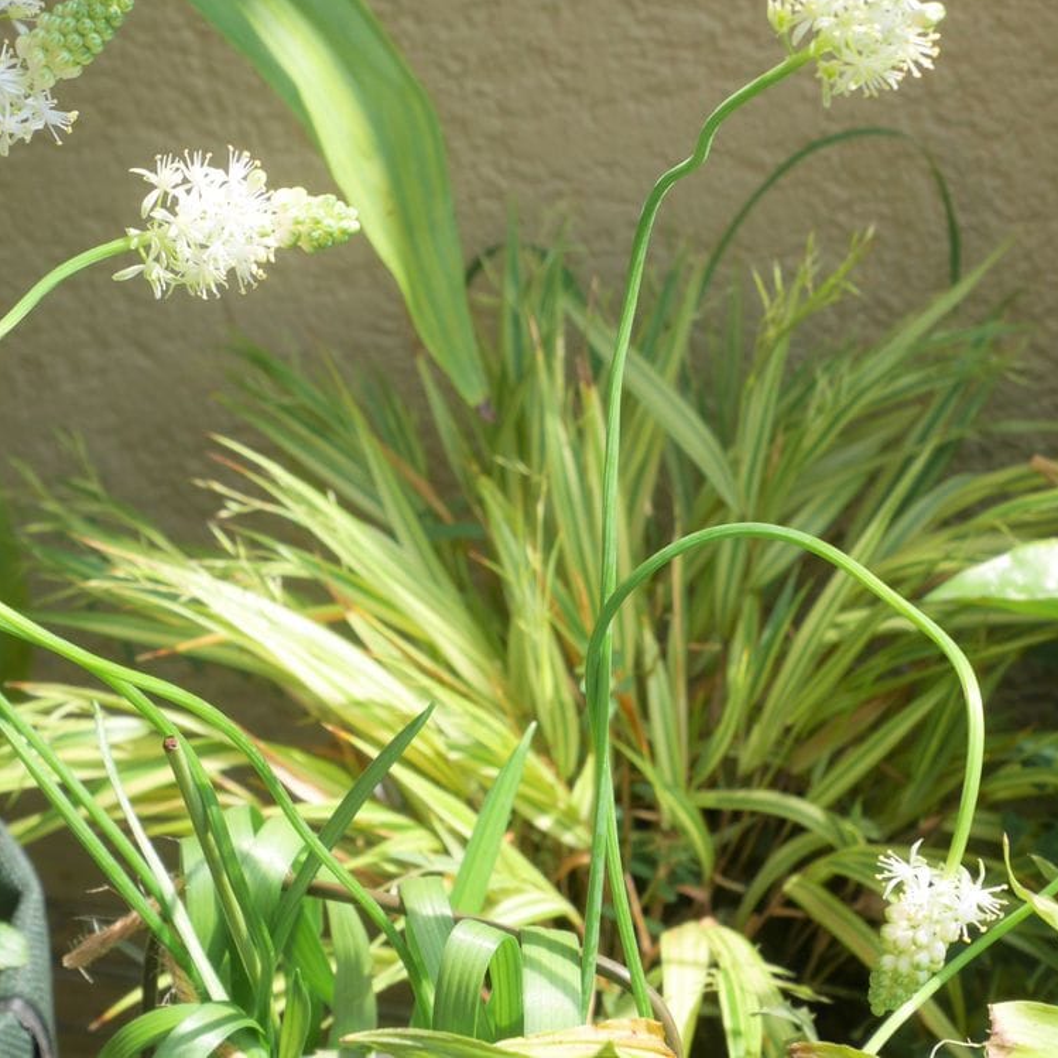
object length the white flower cluster at pixel (x=223, y=222): 43 millimeters
the curved green stem at pixel (x=609, y=565) measured width: 3 millimeters
object width the white flower cluster at pixel (x=223, y=222): 26 millimeters
the curved green stem at pixel (x=609, y=565)–the white flower cluster at pixel (x=223, y=222) distance: 100 millimeters
